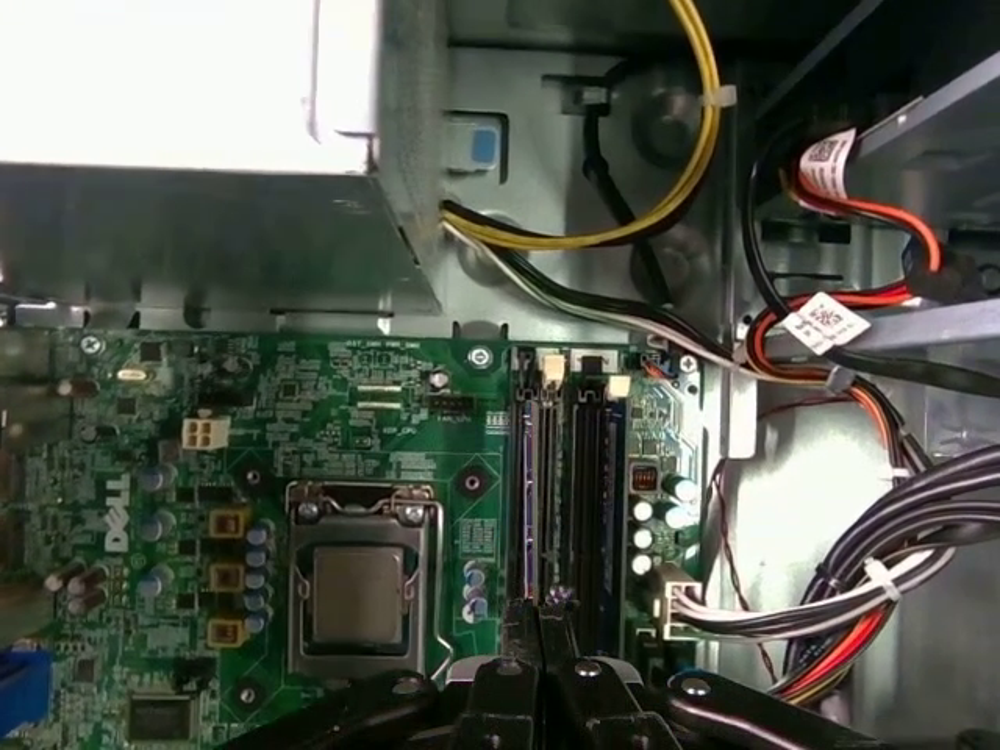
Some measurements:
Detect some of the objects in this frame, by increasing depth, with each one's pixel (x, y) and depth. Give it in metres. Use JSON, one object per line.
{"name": "black cable bundle", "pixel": [928, 510], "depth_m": 0.162}
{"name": "yellow cable", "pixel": [799, 699], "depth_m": 0.167}
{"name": "green computer motherboard", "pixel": [227, 532], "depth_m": 0.206}

